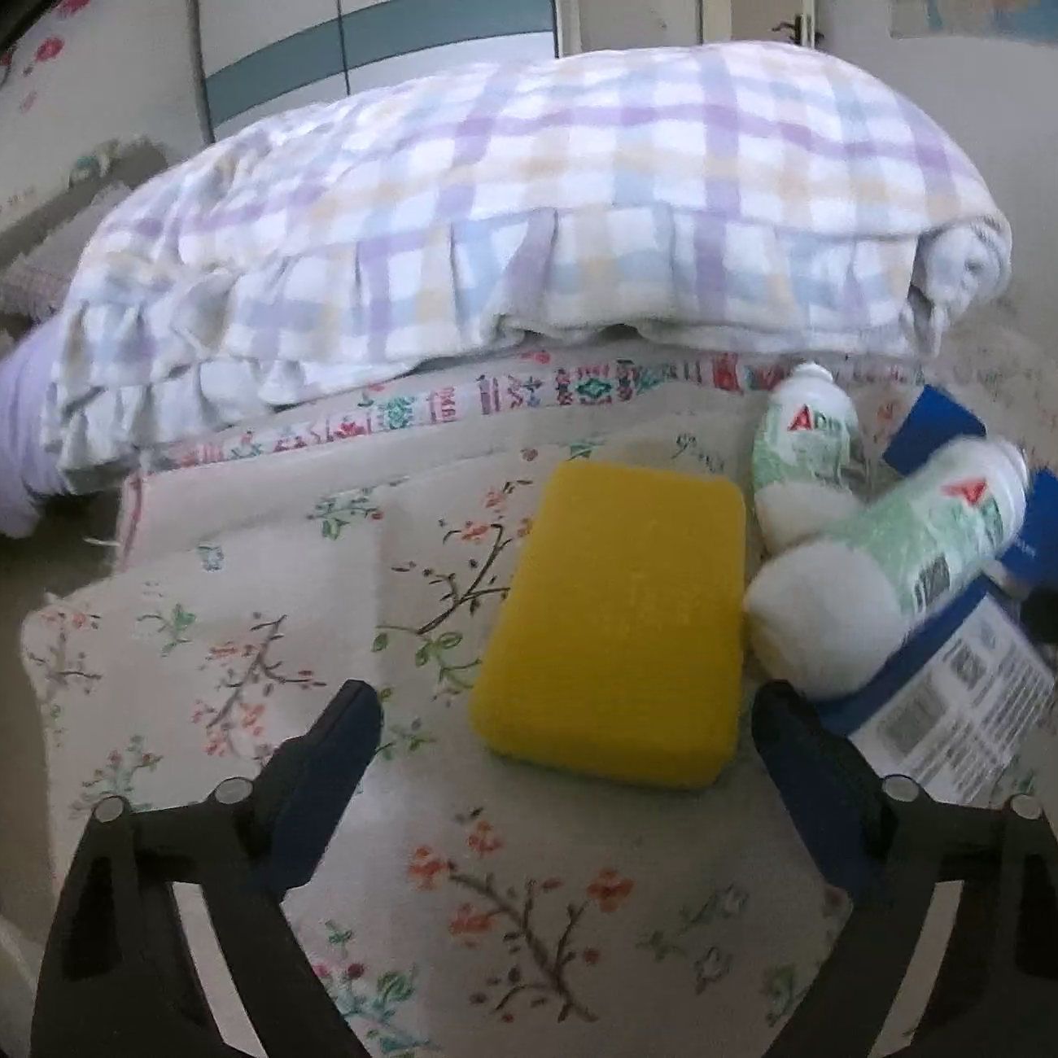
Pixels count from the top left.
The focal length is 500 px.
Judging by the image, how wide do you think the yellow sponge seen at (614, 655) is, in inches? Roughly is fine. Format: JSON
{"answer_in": 2}
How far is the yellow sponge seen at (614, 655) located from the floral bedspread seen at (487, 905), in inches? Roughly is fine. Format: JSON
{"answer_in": 3}
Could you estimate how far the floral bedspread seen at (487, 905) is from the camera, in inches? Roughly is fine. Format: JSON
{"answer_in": 4}
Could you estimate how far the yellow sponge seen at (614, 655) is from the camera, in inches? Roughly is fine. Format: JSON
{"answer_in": 4}
